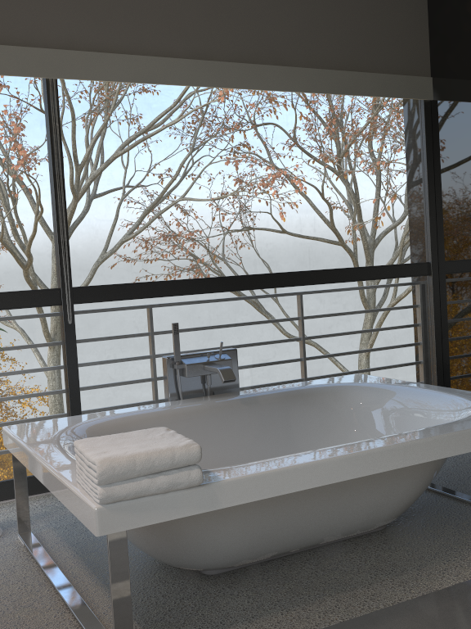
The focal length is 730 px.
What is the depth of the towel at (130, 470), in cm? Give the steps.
Edges: (75, 474), (201, 454)
Actual span ≈ 38.6 cm
Apparent span = sqrt((201 - 75)^2 + (474 - 454)^2) = 128 px
Distance from the camera = focal length * actual span / apparent span = 730 * 38.6 / 128 = 220.1 cm
